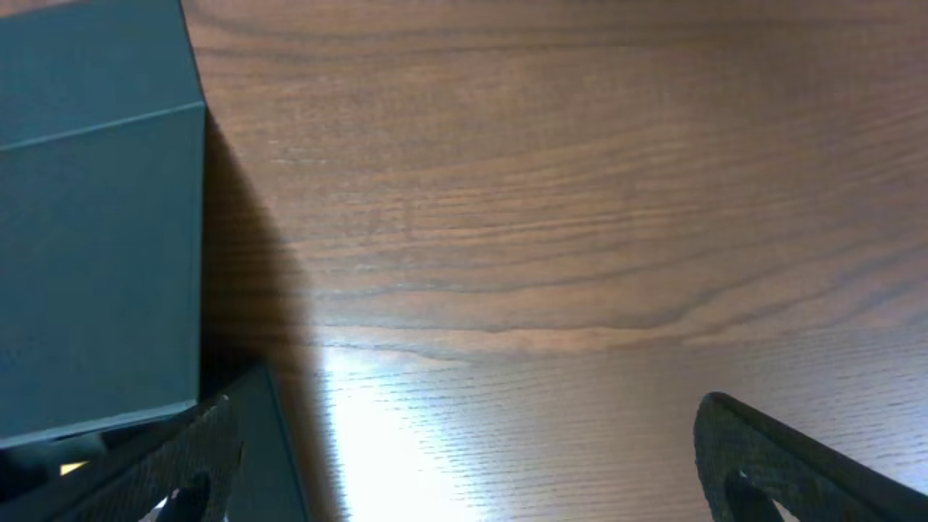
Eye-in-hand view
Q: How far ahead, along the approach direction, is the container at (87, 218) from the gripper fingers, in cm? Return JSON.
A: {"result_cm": 18.3}
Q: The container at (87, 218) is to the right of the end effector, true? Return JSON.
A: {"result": false}
